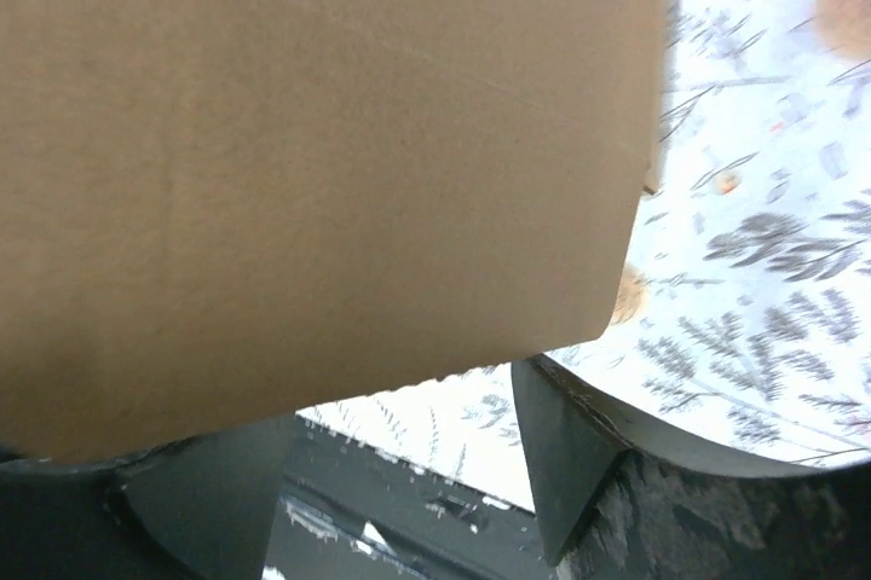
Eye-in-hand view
### how far is the cardboard near (276, 204) away from the gripper tips
(A) 12.5 cm
(B) 4.6 cm
(C) 7.6 cm
(C)

